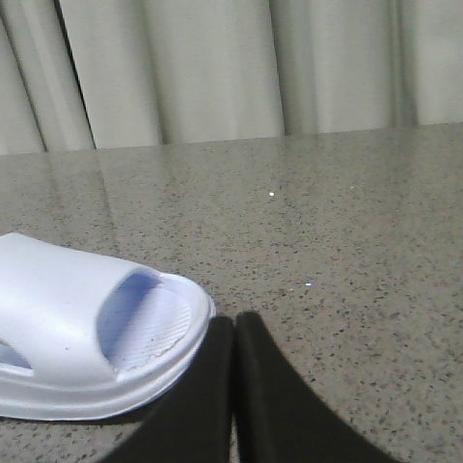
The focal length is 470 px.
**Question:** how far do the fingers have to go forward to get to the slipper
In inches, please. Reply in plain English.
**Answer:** About 3.2 inches, forward only.

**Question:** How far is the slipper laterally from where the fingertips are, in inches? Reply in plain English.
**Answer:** I'd say 3.2 inches to the left.

